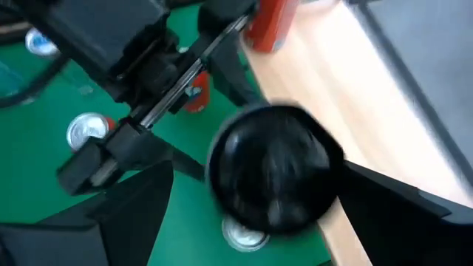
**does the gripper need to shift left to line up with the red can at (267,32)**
No

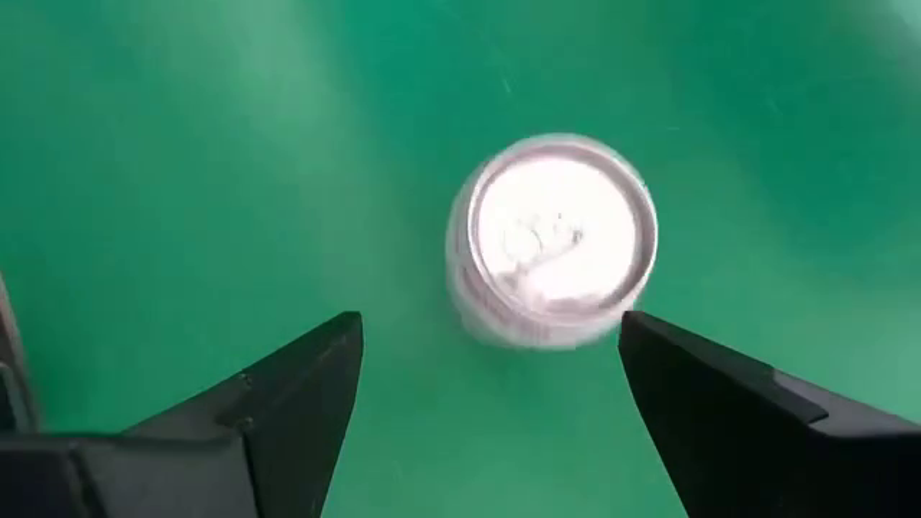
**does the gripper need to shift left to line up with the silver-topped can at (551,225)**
No

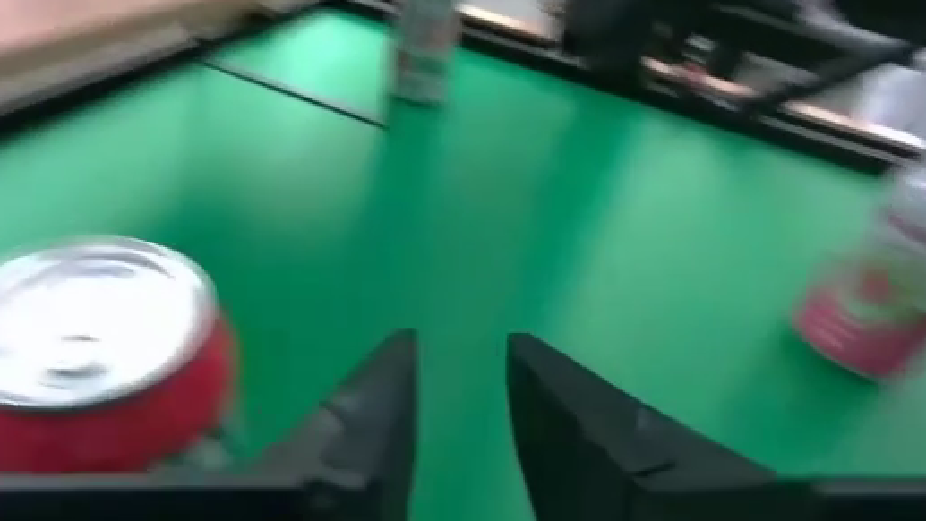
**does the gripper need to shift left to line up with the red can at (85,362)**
Yes

